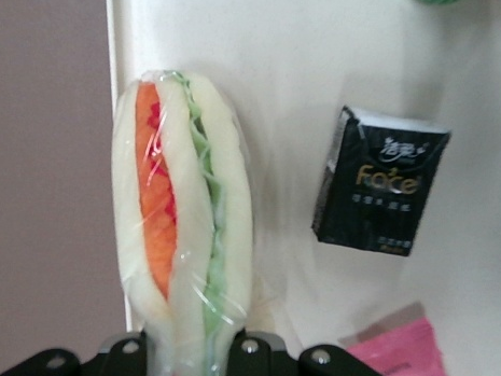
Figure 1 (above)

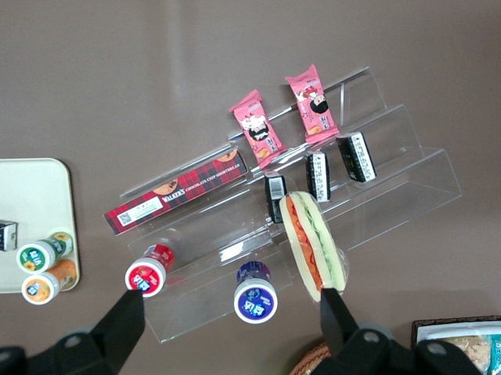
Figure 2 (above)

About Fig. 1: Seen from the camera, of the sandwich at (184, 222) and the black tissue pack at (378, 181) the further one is the black tissue pack.
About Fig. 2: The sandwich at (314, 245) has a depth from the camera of 38.3 cm.
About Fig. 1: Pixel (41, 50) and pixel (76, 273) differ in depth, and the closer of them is pixel (41, 50).
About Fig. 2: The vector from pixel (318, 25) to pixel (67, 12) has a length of 45.5 cm.
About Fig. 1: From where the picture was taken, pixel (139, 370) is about 10.3 cm away.
